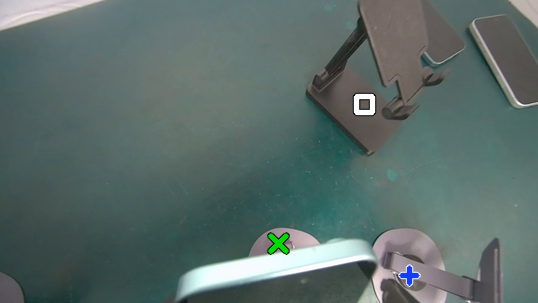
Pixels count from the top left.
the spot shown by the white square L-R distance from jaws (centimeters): 10 to the right
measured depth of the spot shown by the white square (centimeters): 26
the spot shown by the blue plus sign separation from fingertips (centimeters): 16
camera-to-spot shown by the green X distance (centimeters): 21
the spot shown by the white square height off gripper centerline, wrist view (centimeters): 5 up
